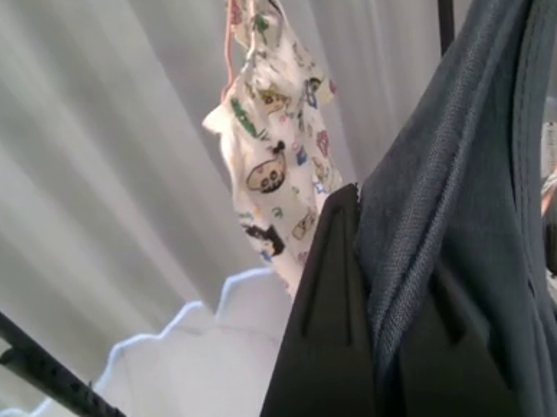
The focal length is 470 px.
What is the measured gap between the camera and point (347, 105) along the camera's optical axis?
4.442ft

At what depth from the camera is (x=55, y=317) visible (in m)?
1.319

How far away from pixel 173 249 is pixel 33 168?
42.4 centimetres

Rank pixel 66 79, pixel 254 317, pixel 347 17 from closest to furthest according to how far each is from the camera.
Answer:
pixel 66 79 → pixel 347 17 → pixel 254 317

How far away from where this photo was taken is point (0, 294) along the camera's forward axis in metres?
1.210

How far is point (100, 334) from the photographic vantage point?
4.685 feet

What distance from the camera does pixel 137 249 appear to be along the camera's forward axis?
133.4cm

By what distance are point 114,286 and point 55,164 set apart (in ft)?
1.330

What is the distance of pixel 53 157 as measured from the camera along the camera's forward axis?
3.656 ft

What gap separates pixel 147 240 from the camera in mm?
1329

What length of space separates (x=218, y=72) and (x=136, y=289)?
0.674 meters

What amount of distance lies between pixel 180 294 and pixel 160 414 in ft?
1.155

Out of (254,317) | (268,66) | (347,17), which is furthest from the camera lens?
(254,317)

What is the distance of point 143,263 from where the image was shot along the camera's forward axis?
1.366 meters

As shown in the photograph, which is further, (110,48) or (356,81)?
(356,81)

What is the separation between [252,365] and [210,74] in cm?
79.2

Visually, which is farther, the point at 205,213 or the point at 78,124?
the point at 205,213

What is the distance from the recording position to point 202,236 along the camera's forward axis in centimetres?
140.3

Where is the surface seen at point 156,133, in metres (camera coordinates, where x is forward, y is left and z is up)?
(1.184, 0.298, 0.185)

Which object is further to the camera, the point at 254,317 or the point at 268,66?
the point at 254,317

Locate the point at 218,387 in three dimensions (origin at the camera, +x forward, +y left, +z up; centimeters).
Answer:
(129.4, 16.3, -49.7)

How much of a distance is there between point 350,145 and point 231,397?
80.7 cm

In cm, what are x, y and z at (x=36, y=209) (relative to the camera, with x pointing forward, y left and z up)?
(115.9, 57.1, -0.3)
